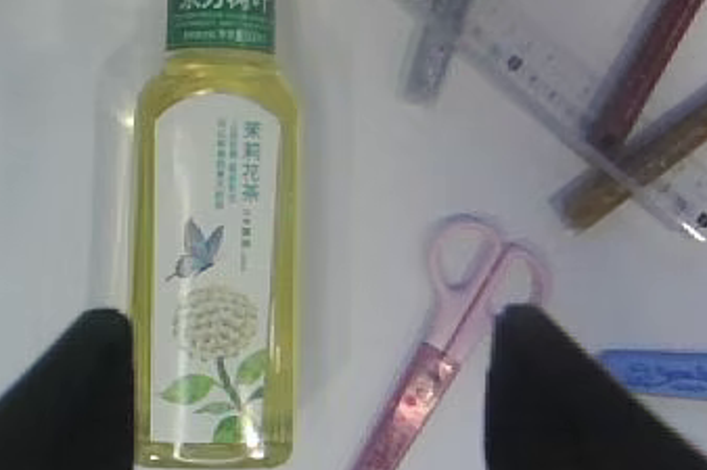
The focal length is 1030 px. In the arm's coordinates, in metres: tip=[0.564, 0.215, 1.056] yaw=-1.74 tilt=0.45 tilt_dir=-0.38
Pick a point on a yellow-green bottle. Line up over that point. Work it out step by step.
Yellow-green bottle: pixel (216, 115)
Spot straight below the gripper: (232, 260)
Gap right in the image ≈ -0.005 m
Gap up in the image ≈ 0.050 m
Image right, in the arm's axes = (cos(yaw), sin(yaw)) = (cos(-1.74), sin(-1.74)) = (-0.168, -0.986)
Image up, in the arm's axes = (-sin(yaw), cos(yaw)) = (0.986, -0.168)
Move = gap right * image right + gap up * image up = -0.005 * (-0.168, -0.986) + 0.050 * (0.986, -0.168) = (0.050, -0.003) m
New position = tip + move = (0.564, 0.215) + (0.050, -0.003) = (0.614, 0.212) m
Distance to move = sqrt(0.050^2 + (-0.003)^2) = 0.050 m
Already lined up (within 0.02 m)? 0.050 >= 0.02, so no
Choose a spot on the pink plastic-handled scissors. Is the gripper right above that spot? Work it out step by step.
Pink plastic-handled scissors: pixel (467, 299)
Spot straight below the gripper: (232, 260)
Gap right in the image ≈ 0.099 m
Gap up in the image ≈ -0.020 m
Image right, in the arm's axes = (cos(yaw), sin(yaw)) = (cos(-1.74), sin(-1.74)) = (-0.168, -0.986)
Image up, in the arm's axes = (-sin(yaw), cos(yaw)) = (0.986, -0.168)
Move = gap right * image right + gap up * image up = 0.099 * (-0.168, -0.986) + (-0.020) * (0.986, -0.168) = (-0.036, -0.094) m
New position = tip + move = (0.564, 0.215) + (-0.036, -0.094) = (0.528, 0.121) m
Distance to move = sqrt((-0.036)^2 + (-0.094)^2) = 0.101 m
Lined up (within 0.02 m)? 0.101 >= 0.02, so no
